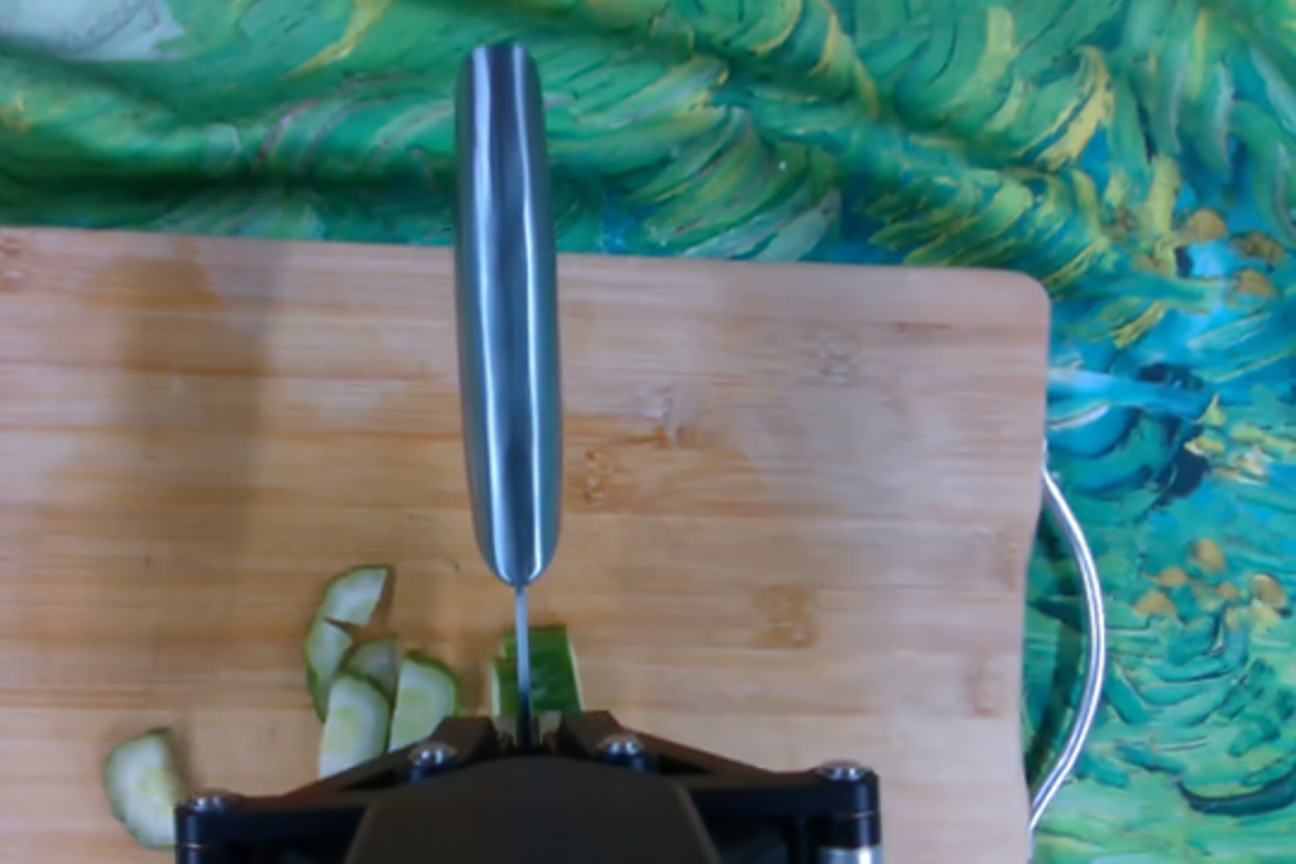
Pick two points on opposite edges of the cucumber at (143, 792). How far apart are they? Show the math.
True size ≈ 2.1 cm
Edges: (111, 801), (183, 782)
Apparent size = √((183 − 111)² + (801 − 782)²) = 74 px
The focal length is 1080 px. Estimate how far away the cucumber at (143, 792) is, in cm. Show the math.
Distance = focal length × true size / apparent size = 1080 × 2.1 / 74 = 30.6 cm
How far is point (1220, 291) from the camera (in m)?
0.364
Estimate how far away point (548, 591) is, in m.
0.331
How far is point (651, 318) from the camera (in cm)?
33.3
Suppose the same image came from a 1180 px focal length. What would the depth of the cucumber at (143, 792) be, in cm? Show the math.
Distance = focal length × true size / apparent size = 1180 × 2.1 / 74 = 33.5 cm
